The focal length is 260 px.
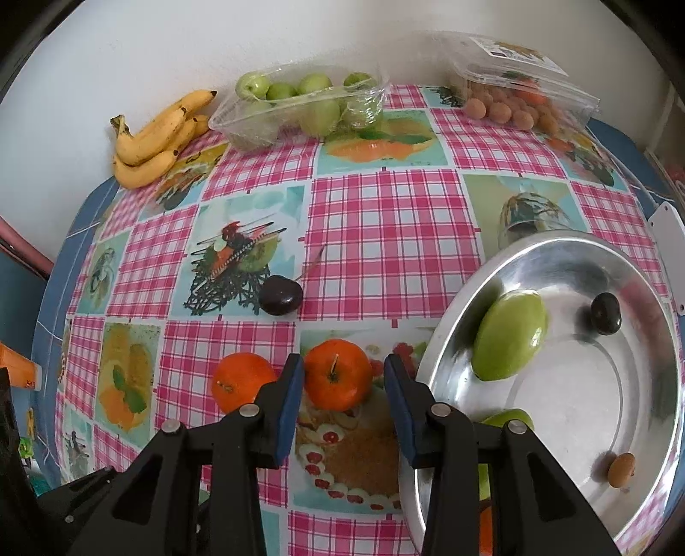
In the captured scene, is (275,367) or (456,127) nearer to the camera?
(275,367)

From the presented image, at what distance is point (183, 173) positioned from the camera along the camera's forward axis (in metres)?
0.282

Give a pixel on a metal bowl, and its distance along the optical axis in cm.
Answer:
[556,256], 12.5 cm

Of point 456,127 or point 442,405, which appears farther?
point 456,127

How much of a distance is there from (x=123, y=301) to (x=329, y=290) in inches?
9.32

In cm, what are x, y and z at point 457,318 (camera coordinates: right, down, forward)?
(5.6, 1.2, 11.8)

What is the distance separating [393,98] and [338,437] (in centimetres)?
36.1

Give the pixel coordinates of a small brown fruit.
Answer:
[621, 470]

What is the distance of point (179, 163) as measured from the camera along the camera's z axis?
30.1 centimetres

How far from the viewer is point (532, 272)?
13.1 centimetres

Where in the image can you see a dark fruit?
(606,314)

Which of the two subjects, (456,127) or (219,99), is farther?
(219,99)

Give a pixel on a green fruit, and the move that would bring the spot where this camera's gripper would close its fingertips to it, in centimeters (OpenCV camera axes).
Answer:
(509, 335), offset (8.1, -1.6, -2.1)

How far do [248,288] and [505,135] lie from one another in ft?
0.971

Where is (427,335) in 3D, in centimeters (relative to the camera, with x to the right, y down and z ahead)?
(5.1, 2.5, 15.0)

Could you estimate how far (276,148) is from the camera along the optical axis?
25.0cm

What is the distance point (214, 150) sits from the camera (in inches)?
11.32

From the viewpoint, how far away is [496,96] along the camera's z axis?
203mm

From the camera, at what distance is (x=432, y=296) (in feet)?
0.518

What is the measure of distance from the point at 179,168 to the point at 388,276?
0.337 metres

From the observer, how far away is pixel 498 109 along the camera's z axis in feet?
0.654
